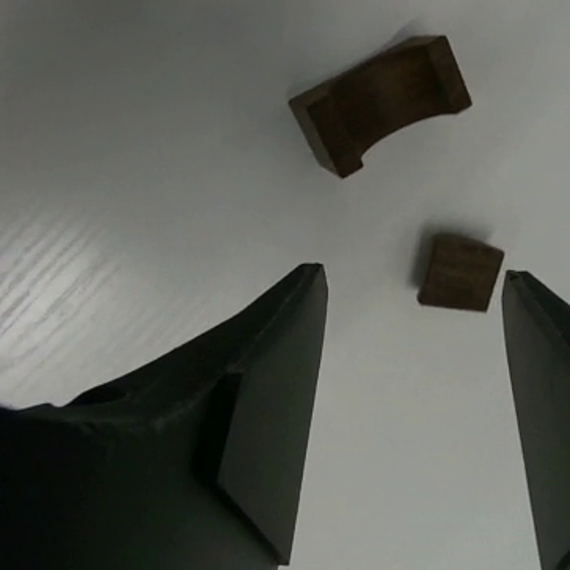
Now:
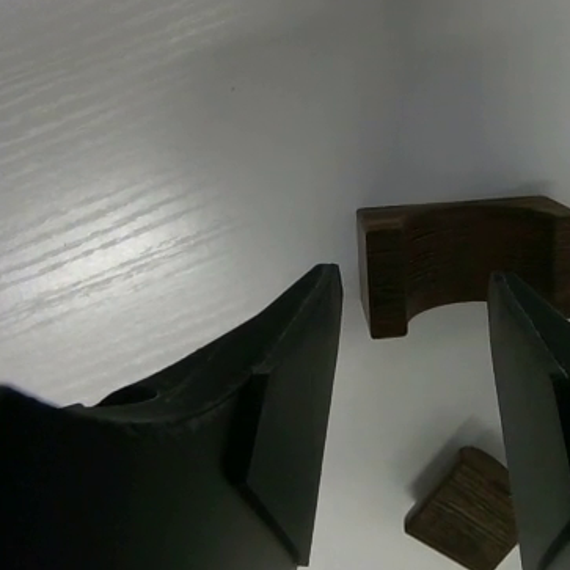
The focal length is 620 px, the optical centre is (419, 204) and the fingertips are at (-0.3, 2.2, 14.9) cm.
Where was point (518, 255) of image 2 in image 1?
[413, 83]
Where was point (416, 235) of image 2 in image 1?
[339, 98]
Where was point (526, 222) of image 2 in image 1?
[409, 57]
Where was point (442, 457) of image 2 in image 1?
[422, 247]
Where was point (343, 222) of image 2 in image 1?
[282, 112]
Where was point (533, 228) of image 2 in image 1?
[414, 59]
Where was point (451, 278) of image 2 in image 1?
[377, 117]
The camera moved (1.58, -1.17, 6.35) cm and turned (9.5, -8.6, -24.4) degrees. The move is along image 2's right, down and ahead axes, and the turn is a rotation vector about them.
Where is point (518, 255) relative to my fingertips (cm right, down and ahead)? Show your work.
Match in image 1: (413, 83)
Lens distortion: small
With the camera's turn undone = (413, 83) rotated by (-9.5, 8.6, 24.4) degrees = (532, 211)
Parallax in y = 211 - 255 = -44 px
Pixels from centre = 211 - 204 = 7 px
Depth = (focal length · move down - pixels from centre · move ahead) / parallax = (620 · (-1.17) - 7 · 6.35) / (-44) = (-725.4 - 44.45) / (-44) = -769.85 / (-44) = 17.5 cm
Right of the camera = (x - centre x) · depth / focal length = (518 - 419) · 17.5 / 620 = 2.8 cm
Down from the camera = (y - centre y) · depth / focal length = (255 - 204) · 17.5 / 620 = 1.4 cm
From the fingertips = (right, down, depth) - fingertips = (2.8, 1.4, 17.5) - (-0.3, 2.2, 14.9) = (3.1, -0.8, 2.6) cm
Between the fingers? no
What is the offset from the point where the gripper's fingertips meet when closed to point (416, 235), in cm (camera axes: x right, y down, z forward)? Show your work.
Match in image 1: (339, 98)
Lens distortion: small
With the camera's turn undone = (339, 98) rotated by (-9.5, 8.6, 24.4) degrees = (459, 196)
Parallax in x = 459 - 416 = 43 px
Pixels from centre = 459 - 419 = 40 px
Depth = (focal length · move right - pixels from centre · move ahead) / parallax = (620 · 1.58 - 40 · 6.35) / 43 = (979.6 - 254) / 43 = 725.6 / 43 = 16.9 cm
Right of the camera = (x - centre x) · depth / focal length = (416 - 419) · 16.9 / 620 = -0.1 cm
Down from the camera = (y - centre y) · depth / focal length = (235 - 204) · 16.9 / 620 = 0.8 cm
From the fingertips = (right, down, depth) - fingertips = (-0.1, 0.8, 16.9) - (-0.3, 2.2, 14.9) = (0.2, -1.4, 2.0) cm
Between the fingers? no
